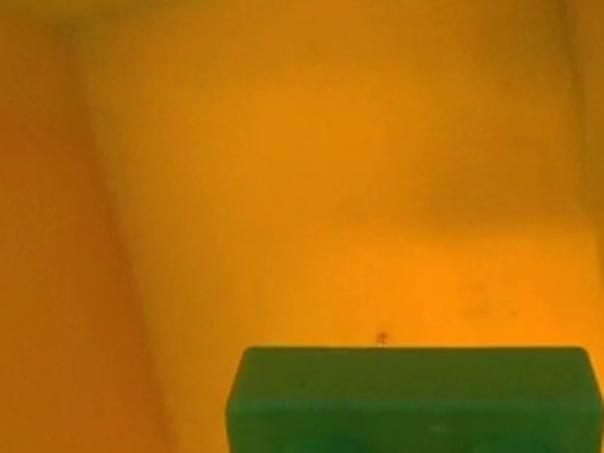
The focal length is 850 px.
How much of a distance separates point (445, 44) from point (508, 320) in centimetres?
5.6

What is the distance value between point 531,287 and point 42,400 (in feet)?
0.306

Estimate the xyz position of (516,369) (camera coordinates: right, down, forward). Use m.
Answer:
(0.019, 0.013, 0.072)

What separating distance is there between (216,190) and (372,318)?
0.042 m

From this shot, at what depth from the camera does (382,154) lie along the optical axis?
171mm

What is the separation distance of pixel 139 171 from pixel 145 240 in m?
0.014

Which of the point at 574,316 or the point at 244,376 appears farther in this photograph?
the point at 574,316

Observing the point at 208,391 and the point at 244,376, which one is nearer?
the point at 244,376

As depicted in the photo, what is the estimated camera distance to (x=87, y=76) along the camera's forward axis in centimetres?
18.1

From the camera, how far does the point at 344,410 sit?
7.0 centimetres

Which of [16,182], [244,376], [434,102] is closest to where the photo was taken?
[244,376]

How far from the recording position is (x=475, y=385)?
0.231 ft

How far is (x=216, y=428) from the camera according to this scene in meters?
0.183

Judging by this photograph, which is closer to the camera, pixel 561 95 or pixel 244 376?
pixel 244 376

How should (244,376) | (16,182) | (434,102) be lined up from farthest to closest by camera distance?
(434,102)
(16,182)
(244,376)

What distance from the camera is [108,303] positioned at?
16.7cm

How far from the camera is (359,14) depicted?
0.170 metres

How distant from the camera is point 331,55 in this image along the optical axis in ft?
0.564

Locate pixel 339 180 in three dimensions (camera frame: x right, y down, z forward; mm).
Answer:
(8, -9, 173)

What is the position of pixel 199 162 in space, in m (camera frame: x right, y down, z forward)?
(-0.021, -0.013, 0.180)

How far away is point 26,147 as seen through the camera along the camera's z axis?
0.153m

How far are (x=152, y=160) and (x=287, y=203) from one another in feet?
0.098

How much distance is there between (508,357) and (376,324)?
0.101m
